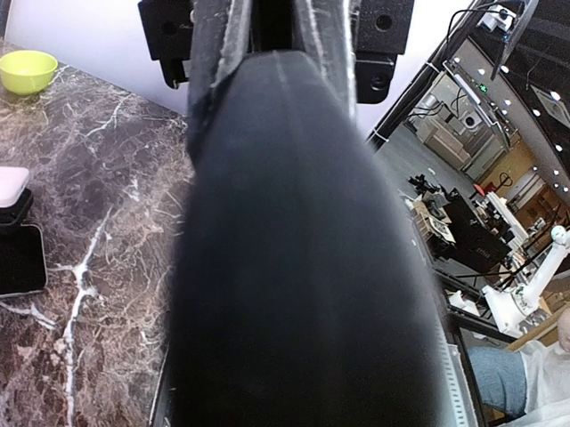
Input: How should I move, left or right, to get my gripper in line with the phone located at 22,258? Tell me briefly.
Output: The phone located at 22,258? left.
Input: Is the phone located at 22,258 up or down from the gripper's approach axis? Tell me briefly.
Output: Go down.
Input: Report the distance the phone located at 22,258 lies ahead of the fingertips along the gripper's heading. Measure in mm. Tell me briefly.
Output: About 120 millimetres along the axis.
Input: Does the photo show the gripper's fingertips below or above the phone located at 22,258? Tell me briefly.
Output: The gripper's fingertips appear below the phone located at 22,258 in the photo.
